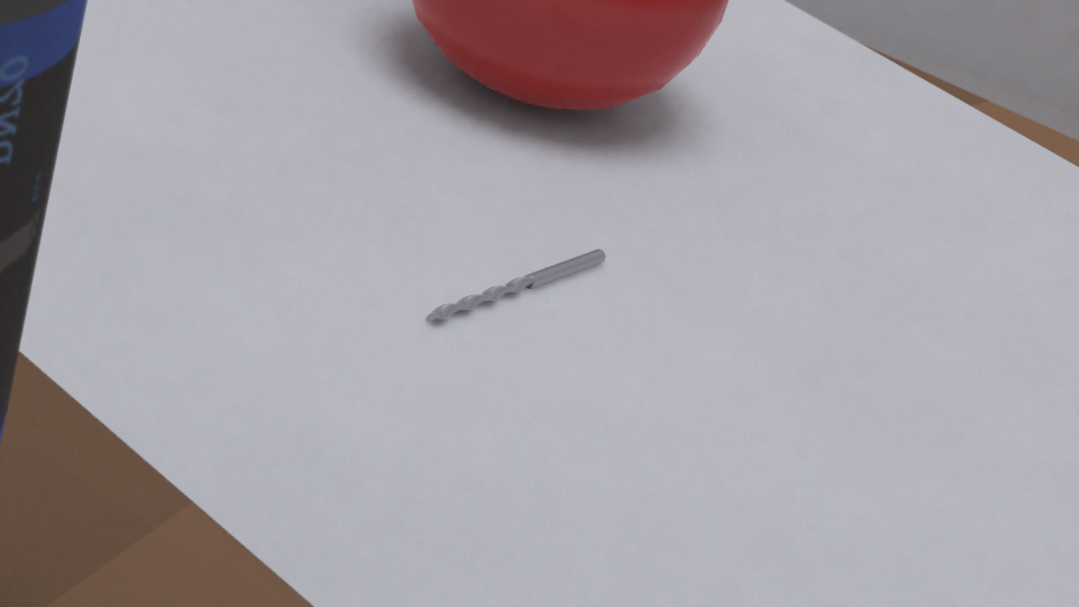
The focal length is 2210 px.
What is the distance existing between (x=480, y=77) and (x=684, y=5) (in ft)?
0.171

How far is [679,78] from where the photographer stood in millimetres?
583

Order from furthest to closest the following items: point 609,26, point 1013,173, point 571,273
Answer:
point 1013,173
point 609,26
point 571,273

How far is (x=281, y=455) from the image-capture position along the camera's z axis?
37.9 centimetres

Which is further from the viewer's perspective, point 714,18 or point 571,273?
point 714,18

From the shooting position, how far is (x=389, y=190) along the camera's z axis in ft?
1.569

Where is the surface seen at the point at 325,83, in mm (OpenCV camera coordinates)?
(-50, -51, 517)

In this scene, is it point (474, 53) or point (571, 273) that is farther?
point (474, 53)

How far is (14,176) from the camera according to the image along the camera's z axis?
24.1 centimetres

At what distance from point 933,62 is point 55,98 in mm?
2700

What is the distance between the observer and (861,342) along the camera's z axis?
478mm

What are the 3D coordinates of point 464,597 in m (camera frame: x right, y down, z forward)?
(-0.012, 0.048, 0.358)

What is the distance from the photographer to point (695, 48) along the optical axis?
523 mm

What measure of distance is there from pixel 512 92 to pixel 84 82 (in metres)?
0.101

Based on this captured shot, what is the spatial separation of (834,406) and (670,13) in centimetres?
10.8

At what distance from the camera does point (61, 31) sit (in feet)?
0.781

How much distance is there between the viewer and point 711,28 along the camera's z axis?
52.3cm

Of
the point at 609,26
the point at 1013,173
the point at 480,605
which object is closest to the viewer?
the point at 480,605

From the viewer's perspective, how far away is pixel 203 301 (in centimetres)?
41.6

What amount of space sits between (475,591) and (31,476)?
74 mm

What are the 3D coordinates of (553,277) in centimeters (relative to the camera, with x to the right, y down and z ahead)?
(0.3, -0.5, 46.0)

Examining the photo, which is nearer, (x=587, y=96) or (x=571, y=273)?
(x=571, y=273)
